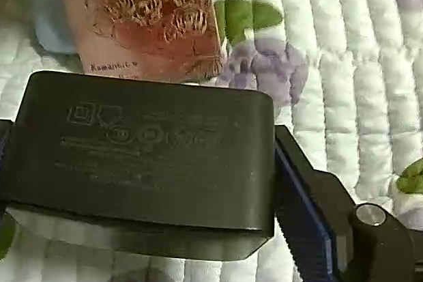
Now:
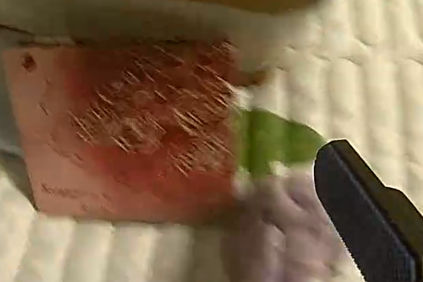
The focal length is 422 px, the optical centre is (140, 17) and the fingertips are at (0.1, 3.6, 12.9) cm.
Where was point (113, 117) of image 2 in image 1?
[131, 3]
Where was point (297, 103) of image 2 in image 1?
out of view
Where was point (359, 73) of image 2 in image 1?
out of view
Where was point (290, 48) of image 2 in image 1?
out of view
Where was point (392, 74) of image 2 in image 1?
out of view
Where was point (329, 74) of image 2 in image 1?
out of view
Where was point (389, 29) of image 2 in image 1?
out of view
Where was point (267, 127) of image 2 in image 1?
[238, 8]
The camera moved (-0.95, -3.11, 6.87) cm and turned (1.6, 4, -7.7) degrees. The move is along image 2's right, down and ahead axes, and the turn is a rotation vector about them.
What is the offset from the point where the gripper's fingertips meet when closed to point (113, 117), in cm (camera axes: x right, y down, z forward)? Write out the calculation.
Same point in image 1: (131, 3)
Lens distortion: small
Without the rotation = (131, 3) rotated by (-1.6, -4, 7.7) degrees = (103, 12)
Disparity in y = 12 - 117 = -105 px
Pixels from centre = 12 - 17 = -5 px
Depth = (focal length * move down - pixels from centre * move ahead) / disparity = (422 * (-3.11) - (-5) * 6.87) / (-105) = (-1312.42 - (-34.35)) / (-105) = -1278.07 / (-105) = 12.2 cm
Right of the camera = (x - centre x) * depth / focal length = (113 - 140) * 12.2 / 422 = -0.8 cm
Down from the camera = (y - centre y) * depth / focal length = (117 - 17) * 12.2 / 422 = 2.9 cm
Offset = (right, down, depth) - fingertips = (-0.8, 2.9, 12.2) - (0.1, 3.6, 12.9) = (-0.9, -0.7, -0.7) cm
Would closing now pinch that exact spot? yes
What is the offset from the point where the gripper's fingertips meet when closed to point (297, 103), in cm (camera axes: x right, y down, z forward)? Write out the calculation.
Same point in image 1: out of view, so can't triangulate
Estimated depth: about 14.1 cm
Right of the camera: about 5.6 cm
Down from the camera: about 3.1 cm
Offset = (right, down, depth) - fingertips = (5.6, 3.1, 14.1) - (0.1, 3.6, 12.9) = (5.5, -0.5, 1.2) cm
Would closing now pinch that exact spot? no
